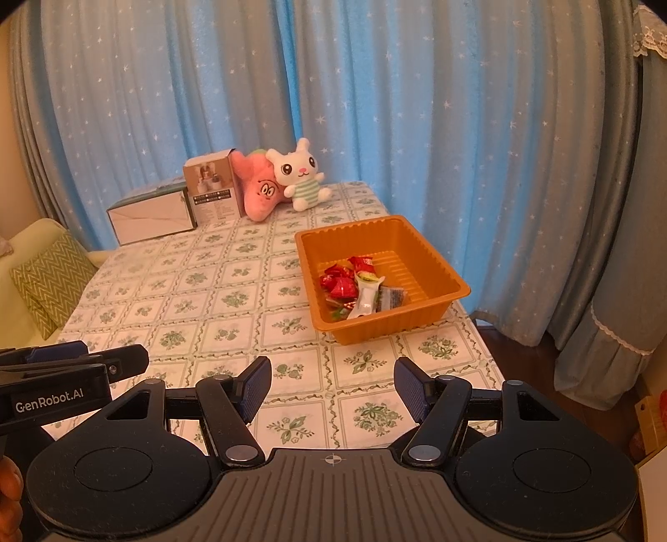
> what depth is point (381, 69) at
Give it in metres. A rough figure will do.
Approx. 0.80m
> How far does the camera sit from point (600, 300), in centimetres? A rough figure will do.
Approx. 88cm
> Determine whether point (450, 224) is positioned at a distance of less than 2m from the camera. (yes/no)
Yes
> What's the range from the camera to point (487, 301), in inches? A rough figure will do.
Approx. 52in
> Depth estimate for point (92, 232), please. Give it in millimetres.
Approx. 1301mm
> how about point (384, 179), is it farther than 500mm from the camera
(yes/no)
Yes
